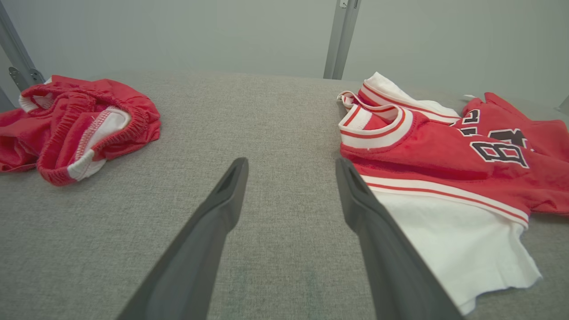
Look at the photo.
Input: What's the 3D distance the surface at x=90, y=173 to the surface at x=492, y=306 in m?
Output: about 0.336m
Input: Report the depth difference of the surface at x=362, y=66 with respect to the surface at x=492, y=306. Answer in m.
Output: about 0.576m
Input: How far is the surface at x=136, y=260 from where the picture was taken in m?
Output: about 0.151m
